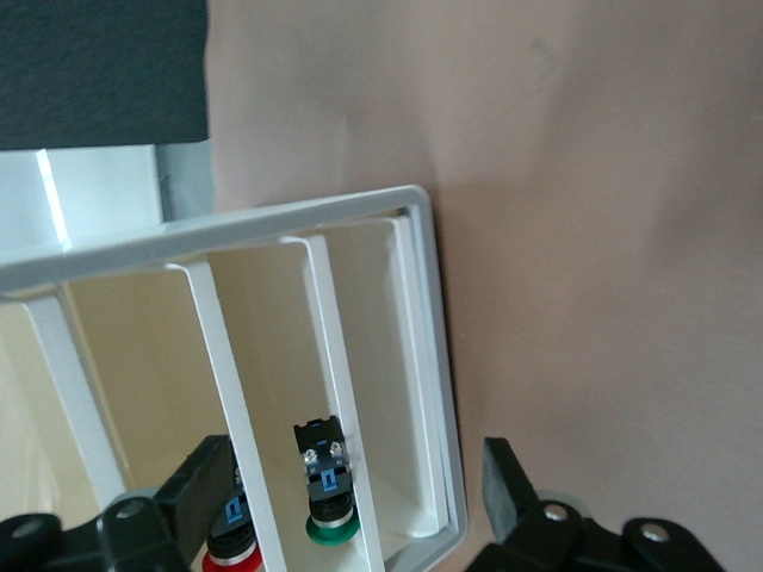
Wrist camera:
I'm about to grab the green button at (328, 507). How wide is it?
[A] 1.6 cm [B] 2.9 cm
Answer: [B] 2.9 cm
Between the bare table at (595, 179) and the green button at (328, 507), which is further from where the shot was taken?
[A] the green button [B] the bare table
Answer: [A] the green button
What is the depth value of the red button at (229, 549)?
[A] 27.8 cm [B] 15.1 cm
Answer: [A] 27.8 cm
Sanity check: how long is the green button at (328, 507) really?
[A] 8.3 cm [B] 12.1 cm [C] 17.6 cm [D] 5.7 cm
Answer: [A] 8.3 cm
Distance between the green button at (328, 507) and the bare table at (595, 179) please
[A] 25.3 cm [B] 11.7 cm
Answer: [A] 25.3 cm
